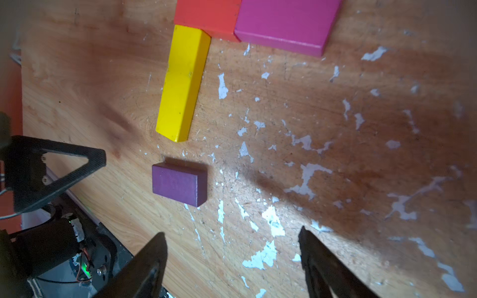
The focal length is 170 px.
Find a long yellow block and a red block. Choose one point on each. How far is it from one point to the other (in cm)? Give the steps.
Long yellow block: at (191, 40), depth ≈ 14.0 cm
Red block: at (211, 16), depth ≈ 12.7 cm
Difference across the image ≈ 2.1 cm
Depth difference = 14.0 − 12.7 = 1.3 cm
Total distance = √(difference across the image² + depth difference²) = √(2.1² + 1.3²) = 2.5 cm
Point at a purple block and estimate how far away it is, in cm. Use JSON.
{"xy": [179, 183], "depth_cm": 15.8}
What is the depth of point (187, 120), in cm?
15.7
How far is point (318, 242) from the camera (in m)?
0.082
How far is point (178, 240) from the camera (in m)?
0.186
